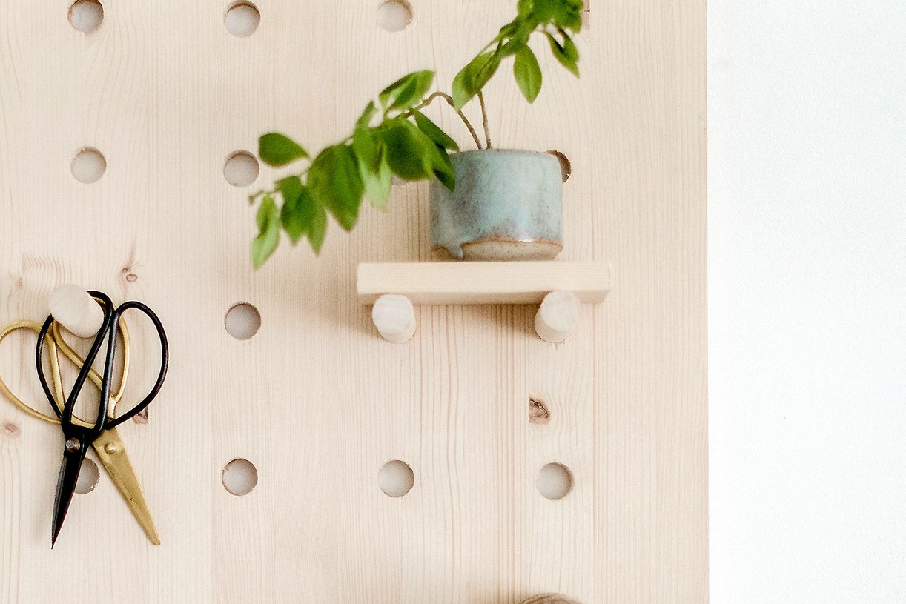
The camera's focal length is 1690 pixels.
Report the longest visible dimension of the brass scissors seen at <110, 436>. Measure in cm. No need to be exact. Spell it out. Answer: Twenty centimetres
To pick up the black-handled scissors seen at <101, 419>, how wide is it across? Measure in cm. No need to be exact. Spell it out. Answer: Eight centimetres
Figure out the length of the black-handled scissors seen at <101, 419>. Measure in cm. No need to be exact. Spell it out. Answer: Nineteen centimetres
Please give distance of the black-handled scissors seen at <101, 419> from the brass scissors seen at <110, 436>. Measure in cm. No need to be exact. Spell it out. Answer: Two centimetres
